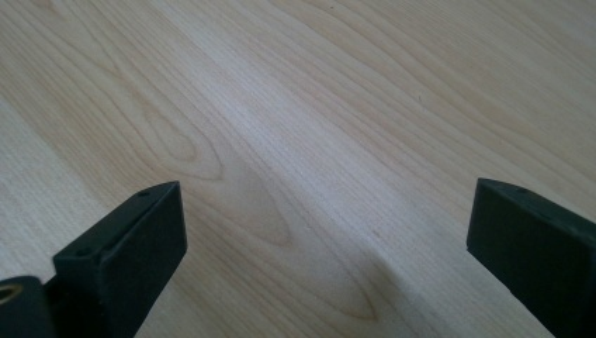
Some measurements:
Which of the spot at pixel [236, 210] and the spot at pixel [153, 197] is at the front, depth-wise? The spot at pixel [153, 197].
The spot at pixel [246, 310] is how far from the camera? Roughly 10.2cm.
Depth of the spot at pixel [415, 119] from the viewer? Roughly 15.3cm.
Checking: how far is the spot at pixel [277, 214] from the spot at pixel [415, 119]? Roughly 8.7cm.
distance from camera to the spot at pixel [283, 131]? Roughly 13.6cm.
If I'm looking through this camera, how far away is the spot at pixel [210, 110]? Roughly 13.4cm.
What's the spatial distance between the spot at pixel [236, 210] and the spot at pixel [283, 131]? Roughly 4.1cm.
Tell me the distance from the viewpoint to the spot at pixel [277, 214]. Roughly 11.9cm.
